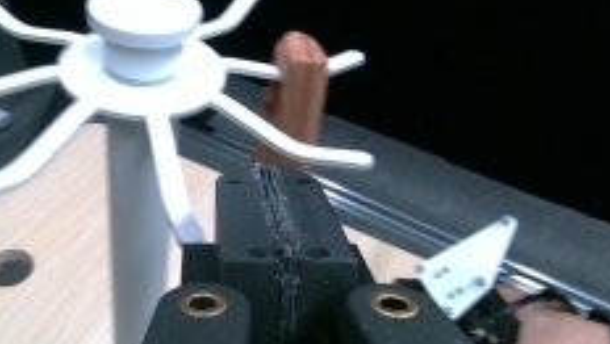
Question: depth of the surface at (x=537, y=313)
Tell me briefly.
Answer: Roughly 0.505 m from the viewpoint.

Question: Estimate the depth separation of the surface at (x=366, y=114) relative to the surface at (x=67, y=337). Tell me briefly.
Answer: About 1.116 m.

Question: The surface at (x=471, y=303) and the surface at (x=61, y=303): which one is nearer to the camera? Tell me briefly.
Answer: Should be the surface at (x=471, y=303).

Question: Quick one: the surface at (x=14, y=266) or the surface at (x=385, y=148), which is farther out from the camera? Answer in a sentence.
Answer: The surface at (x=385, y=148) lies farther out.

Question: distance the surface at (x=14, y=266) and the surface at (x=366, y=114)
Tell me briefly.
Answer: Looks like 1.197 m.

